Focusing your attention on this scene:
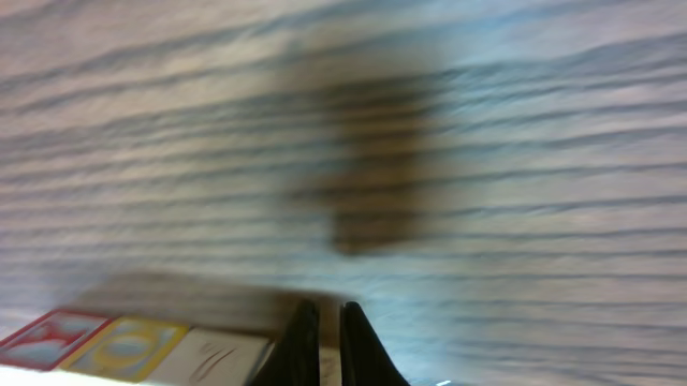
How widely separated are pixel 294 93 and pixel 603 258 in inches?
4.18

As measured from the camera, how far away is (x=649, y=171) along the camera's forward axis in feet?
0.318

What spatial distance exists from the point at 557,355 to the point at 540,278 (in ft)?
0.095

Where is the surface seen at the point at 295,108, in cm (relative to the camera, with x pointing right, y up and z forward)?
(-1.4, 2.5, 10.7)

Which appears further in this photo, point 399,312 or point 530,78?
point 399,312

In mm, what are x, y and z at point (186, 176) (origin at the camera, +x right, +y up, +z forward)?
(-52, 5, 118)

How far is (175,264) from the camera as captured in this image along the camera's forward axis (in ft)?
0.415

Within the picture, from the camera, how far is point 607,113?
0.095 metres

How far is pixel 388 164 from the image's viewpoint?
0.351ft

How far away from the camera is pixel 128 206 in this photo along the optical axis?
0.406 feet

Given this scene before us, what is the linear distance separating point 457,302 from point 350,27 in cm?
9.2

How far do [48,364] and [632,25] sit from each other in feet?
0.645

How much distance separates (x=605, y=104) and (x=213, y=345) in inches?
5.71

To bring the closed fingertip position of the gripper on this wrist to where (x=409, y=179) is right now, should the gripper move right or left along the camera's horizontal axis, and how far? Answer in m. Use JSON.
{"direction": "right", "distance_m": 0.021}

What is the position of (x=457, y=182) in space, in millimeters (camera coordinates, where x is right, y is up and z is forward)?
(35, 3, 105)

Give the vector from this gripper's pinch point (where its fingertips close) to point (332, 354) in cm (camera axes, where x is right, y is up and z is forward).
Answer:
(-0.3, -2.4, 3.0)

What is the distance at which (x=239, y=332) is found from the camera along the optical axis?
13.0 centimetres

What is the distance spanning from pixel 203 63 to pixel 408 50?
0.063m

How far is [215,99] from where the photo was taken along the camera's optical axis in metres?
0.110

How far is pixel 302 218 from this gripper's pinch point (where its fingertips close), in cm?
3.5

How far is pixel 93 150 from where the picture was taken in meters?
0.120

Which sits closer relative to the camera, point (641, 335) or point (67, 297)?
point (641, 335)

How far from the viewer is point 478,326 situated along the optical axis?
0.116m

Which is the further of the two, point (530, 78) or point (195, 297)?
point (195, 297)

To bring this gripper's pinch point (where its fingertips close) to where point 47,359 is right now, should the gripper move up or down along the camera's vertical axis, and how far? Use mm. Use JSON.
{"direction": "down", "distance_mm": 20}
